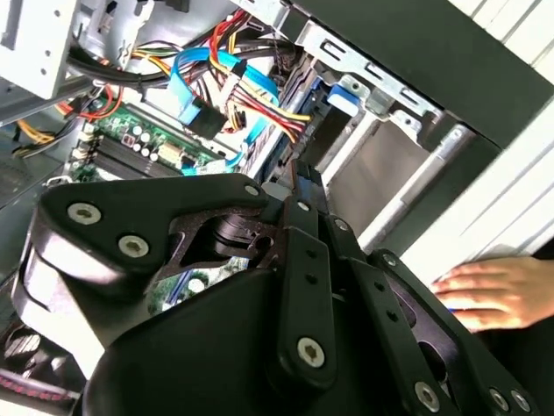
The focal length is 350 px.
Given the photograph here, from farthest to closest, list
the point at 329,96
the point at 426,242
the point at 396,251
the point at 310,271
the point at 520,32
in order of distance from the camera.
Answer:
the point at 426,242 > the point at 520,32 > the point at 396,251 > the point at 329,96 > the point at 310,271

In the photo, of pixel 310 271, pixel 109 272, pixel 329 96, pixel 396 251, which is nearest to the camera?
pixel 109 272

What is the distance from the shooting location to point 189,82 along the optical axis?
27.2cm

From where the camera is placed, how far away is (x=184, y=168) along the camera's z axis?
1.041 feet

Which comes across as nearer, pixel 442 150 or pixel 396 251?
pixel 442 150

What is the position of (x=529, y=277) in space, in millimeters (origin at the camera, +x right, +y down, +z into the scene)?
(288, 79, 393)

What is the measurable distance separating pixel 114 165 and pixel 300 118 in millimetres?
244

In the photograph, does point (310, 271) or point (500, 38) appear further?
point (500, 38)

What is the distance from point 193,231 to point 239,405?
2.07 inches

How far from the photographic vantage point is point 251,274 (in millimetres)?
88

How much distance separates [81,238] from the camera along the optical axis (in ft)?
0.217

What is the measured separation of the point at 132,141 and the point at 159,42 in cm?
9.9

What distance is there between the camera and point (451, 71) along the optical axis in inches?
6.45

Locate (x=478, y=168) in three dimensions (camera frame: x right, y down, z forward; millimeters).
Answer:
(108, -22, 186)

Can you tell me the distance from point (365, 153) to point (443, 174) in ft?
0.506

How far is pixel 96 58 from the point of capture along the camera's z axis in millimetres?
270

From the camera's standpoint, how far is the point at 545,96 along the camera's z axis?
0.168 metres

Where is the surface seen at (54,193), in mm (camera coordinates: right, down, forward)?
(-47, -3, 72)

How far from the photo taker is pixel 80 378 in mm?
343

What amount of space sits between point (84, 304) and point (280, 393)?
0.041 metres

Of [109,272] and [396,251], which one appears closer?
[109,272]

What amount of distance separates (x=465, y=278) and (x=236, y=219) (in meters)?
0.398

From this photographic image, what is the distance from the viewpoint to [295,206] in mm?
124
